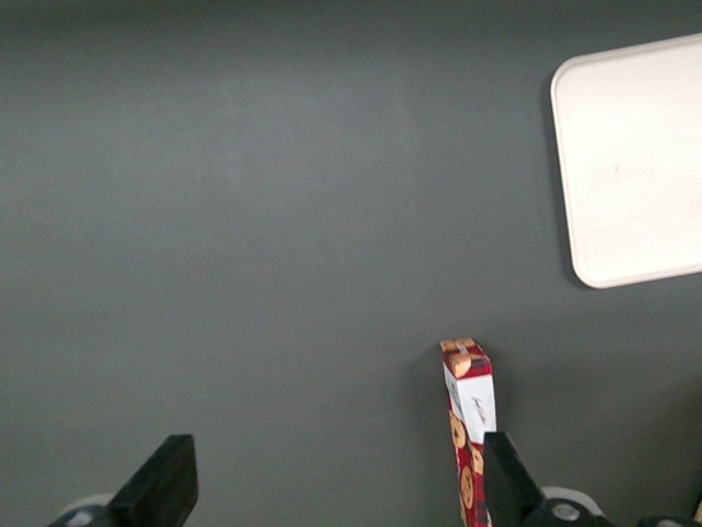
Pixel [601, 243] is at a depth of 58.0 cm.
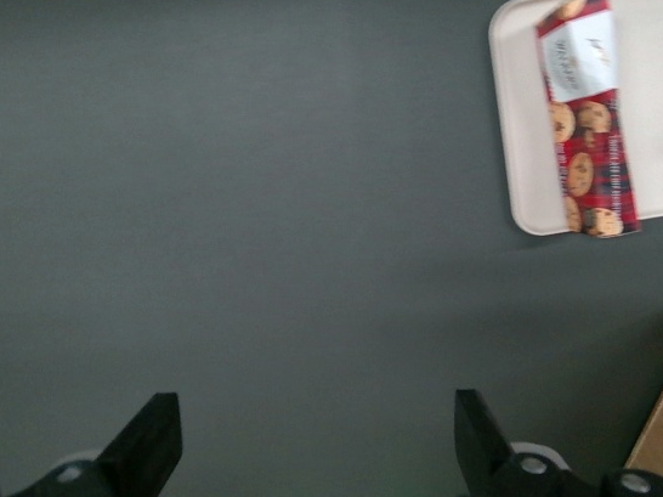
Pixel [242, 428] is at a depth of 66.8 cm.
